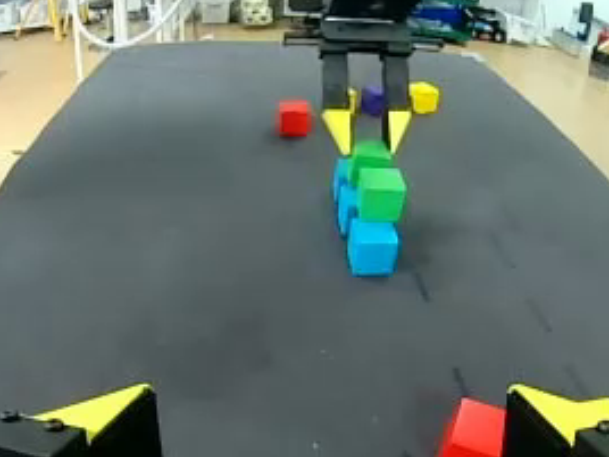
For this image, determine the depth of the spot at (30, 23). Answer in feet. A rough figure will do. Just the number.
12
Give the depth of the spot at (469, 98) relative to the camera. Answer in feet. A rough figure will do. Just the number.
2
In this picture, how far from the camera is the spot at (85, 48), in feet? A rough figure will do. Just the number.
11
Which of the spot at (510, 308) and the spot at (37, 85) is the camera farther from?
spot at (37, 85)
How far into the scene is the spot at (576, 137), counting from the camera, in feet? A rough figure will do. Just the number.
8
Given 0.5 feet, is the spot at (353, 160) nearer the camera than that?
no
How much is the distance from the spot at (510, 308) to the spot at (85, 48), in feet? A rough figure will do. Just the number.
12
